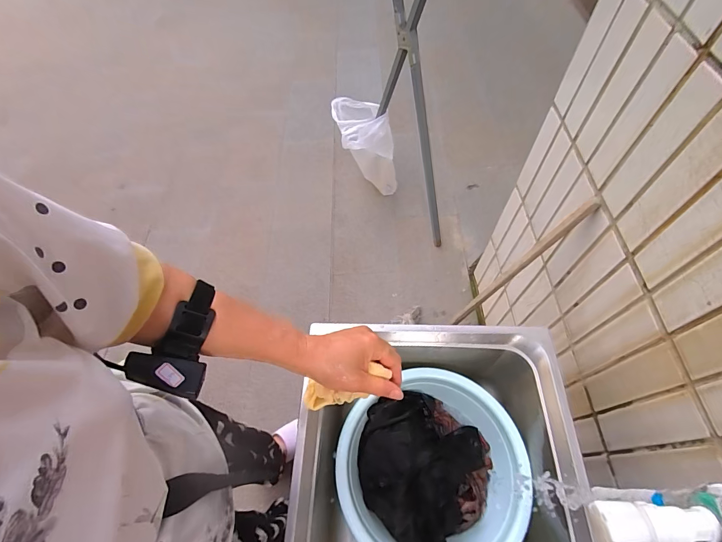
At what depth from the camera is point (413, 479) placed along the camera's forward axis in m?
0.597

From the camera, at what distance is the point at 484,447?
0.692 meters

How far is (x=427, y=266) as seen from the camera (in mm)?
1551

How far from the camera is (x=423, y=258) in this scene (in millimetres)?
1566

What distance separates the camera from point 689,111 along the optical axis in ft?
1.519

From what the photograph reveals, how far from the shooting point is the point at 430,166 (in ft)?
5.952

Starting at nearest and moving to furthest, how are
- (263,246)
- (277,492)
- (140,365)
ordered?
(140,365) < (277,492) < (263,246)

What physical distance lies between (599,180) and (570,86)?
22.9cm

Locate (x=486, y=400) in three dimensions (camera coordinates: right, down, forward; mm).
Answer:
(235, 243, 665)

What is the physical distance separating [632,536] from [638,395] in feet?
1.301

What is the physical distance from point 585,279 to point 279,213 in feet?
4.612

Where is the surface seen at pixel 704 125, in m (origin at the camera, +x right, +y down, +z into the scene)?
(0.429, -0.182, 0.443)

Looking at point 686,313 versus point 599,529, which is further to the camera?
point 686,313

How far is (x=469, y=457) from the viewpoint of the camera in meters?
0.663

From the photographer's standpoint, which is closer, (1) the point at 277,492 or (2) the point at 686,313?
(2) the point at 686,313

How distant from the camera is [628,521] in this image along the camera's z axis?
27.2 cm

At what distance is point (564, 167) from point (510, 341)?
0.416 metres

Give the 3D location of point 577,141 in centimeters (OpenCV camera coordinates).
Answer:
(43.9, -26.3, 71.8)

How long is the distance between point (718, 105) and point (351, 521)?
2.582 ft

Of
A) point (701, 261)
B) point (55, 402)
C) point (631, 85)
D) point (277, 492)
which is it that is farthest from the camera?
point (277, 492)

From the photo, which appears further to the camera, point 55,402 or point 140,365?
point 140,365

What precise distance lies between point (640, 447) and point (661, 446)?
0.167 feet

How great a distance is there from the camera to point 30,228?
236mm
